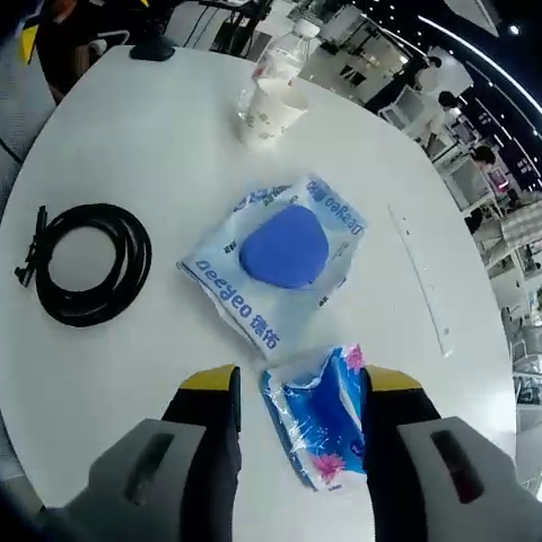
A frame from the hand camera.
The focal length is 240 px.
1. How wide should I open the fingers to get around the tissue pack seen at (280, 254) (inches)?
roughly 5.0 in
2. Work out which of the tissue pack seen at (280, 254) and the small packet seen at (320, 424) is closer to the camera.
The small packet is the nearer one.
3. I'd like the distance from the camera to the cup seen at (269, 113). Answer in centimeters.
The depth is 23.5 cm.
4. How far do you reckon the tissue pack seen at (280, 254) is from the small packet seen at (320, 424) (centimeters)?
It comes to 16.0 cm.
